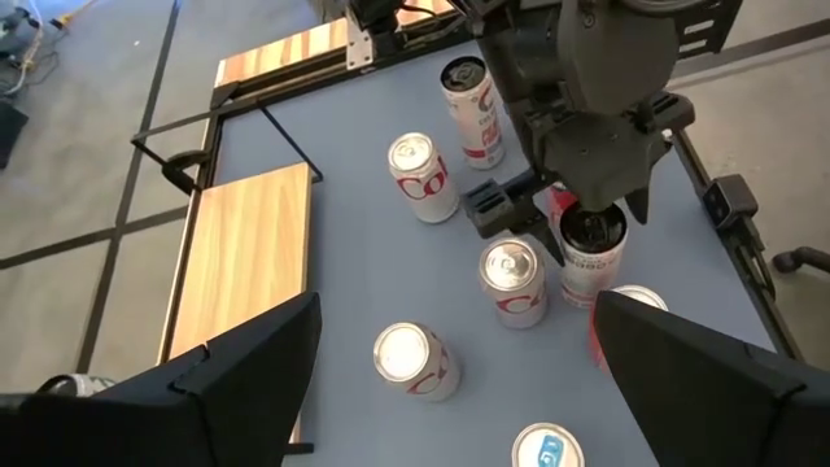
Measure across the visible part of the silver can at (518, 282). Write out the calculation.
Real size ≈ 6.1 cm
Edge pixels: (482, 285), (545, 280)
Size in the image = √((545 − 482)² + (285 − 280)²) = 63 px
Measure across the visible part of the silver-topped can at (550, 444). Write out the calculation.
Real size ≈ 4.5 cm
Edge pixels: (514, 444), (577, 444)
Size in the image = 577 − 514 = 63 px
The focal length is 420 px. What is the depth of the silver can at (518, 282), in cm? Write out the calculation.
Distance = focal length × real size ÷ size in the image = 420 × 6.1 ÷ 63 = 40.7 cm
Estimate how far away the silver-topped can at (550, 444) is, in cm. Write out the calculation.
Distance = focal length × real size ÷ size in the image = 420 × 4.5 ÷ 63 = 30.0 cm
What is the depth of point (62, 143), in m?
2.409
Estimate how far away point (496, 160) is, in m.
0.604
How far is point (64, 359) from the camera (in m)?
1.658
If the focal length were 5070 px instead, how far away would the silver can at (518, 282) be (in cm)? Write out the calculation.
Distance = focal length × real size ÷ size in the image = 5070 × 6.1 ÷ 63 = 490.9 cm
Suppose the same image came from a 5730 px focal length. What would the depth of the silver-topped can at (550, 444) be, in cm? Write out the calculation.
Distance = focal length × real size ÷ size in the image = 5730 × 4.5 ÷ 63 = 409.3 cm
